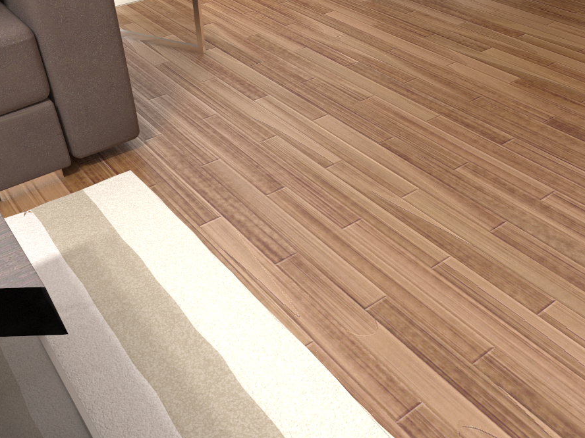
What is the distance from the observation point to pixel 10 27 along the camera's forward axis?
1689mm

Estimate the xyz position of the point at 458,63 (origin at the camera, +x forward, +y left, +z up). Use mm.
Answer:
(2714, -760, 716)

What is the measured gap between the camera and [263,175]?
6.69ft

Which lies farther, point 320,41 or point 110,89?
point 320,41

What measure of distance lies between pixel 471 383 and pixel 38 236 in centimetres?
132

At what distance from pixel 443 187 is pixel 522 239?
32 cm

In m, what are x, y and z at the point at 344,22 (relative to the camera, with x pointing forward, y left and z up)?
(3.12, -0.28, 1.04)

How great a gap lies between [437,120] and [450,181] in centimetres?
41

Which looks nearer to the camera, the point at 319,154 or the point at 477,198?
the point at 477,198

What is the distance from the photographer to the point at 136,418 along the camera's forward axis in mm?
1304

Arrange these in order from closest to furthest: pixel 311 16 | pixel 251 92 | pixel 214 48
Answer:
pixel 251 92, pixel 214 48, pixel 311 16

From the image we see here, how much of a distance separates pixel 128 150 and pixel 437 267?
3.96 feet

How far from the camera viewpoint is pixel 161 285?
5.31 ft

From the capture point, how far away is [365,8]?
10.7ft

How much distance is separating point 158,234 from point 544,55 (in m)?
2.03

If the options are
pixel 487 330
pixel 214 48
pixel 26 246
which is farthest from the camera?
pixel 214 48

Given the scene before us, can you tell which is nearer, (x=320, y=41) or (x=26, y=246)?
(x=26, y=246)

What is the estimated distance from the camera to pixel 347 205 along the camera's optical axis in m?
1.91

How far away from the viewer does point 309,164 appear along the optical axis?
209 centimetres

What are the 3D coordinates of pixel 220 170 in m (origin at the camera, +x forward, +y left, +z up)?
(2.07, 0.26, 0.17)

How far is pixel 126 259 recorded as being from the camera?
66.9 inches

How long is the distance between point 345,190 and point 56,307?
971 mm

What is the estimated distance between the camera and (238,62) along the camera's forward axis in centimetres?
275
